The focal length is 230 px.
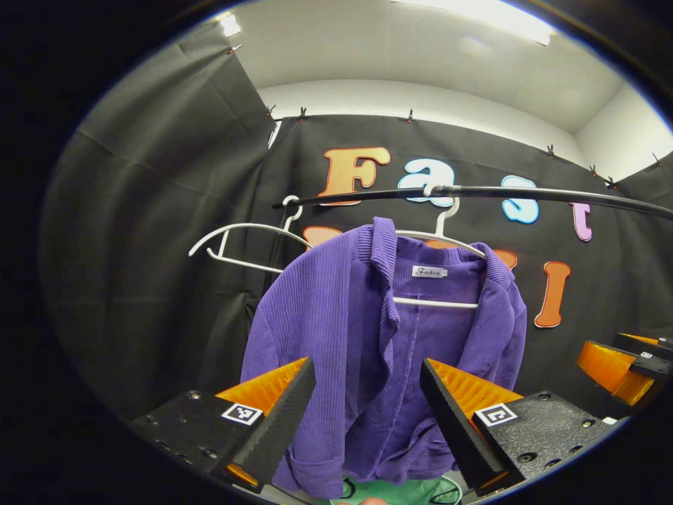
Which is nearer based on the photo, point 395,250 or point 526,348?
point 395,250

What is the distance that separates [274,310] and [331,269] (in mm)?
82

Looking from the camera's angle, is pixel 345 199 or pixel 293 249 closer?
pixel 345 199

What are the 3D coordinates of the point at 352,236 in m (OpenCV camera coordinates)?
(0.018, -0.021, 0.259)

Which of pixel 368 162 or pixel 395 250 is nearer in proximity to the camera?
pixel 395 250

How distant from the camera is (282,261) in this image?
0.94 m

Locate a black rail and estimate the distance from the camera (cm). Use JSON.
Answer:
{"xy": [484, 193], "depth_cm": 24.8}

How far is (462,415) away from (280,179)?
1.08 m

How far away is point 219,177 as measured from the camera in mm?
740

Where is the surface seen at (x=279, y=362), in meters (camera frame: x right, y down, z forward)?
(-0.070, 0.140, 0.221)

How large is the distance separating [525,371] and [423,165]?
105.1cm

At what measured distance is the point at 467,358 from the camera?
0.797 feet

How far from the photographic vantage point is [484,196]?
25.1 cm

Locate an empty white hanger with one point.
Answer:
(239, 243)

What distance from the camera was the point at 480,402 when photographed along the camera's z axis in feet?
0.21

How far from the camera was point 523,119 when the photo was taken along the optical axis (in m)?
0.73

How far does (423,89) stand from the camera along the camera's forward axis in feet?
3.27

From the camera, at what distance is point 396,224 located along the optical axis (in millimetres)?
790

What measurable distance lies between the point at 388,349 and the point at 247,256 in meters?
0.84

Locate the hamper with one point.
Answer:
(408,492)

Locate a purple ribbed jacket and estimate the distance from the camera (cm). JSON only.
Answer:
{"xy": [359, 337], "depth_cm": 23.9}
